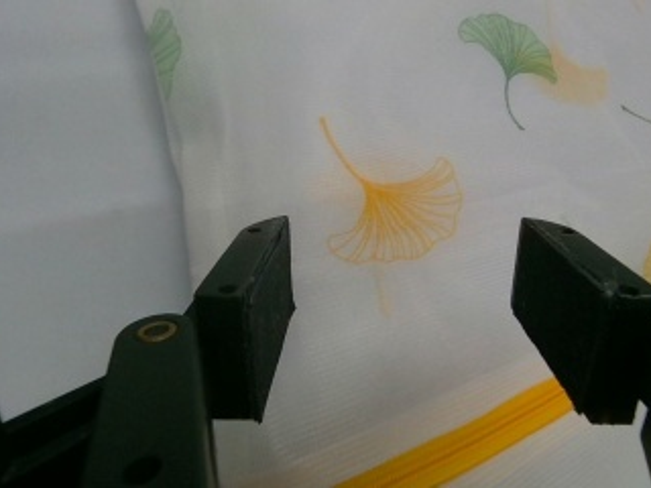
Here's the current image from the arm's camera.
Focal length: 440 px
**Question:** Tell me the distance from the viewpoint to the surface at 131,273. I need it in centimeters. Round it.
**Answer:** 13 centimeters

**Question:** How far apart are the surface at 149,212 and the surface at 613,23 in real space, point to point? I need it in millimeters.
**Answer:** 258 millimeters

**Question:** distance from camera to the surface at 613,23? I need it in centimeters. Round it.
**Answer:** 23 centimeters

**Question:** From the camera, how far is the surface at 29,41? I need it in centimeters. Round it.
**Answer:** 15 centimeters

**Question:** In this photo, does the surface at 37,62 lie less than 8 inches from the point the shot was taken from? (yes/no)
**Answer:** yes

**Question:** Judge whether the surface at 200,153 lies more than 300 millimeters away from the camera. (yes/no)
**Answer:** no

